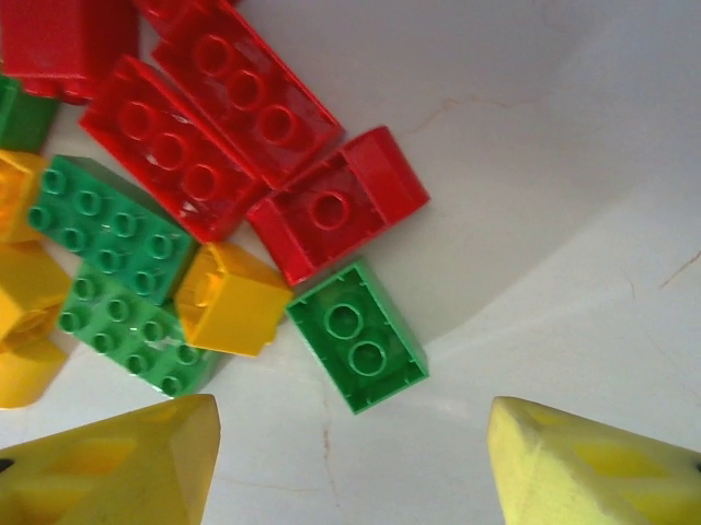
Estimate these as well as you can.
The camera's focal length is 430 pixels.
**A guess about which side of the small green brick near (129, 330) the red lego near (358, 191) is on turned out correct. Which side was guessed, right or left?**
right

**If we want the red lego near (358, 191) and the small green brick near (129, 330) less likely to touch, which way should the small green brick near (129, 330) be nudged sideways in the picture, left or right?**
left

